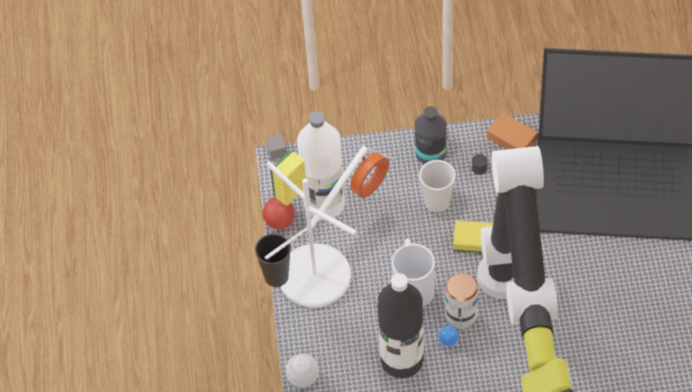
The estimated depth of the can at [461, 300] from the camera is 3.74 m.
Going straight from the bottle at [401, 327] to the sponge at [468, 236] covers 0.39 m.
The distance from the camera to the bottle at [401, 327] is 3.61 m.
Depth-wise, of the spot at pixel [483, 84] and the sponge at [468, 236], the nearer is the sponge at [468, 236].
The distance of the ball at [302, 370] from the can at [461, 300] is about 0.35 m.
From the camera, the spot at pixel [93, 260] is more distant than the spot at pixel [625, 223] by 1.10 m.
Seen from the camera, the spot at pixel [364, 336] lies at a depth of 3.84 m.
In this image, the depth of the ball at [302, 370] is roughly 3.73 m.
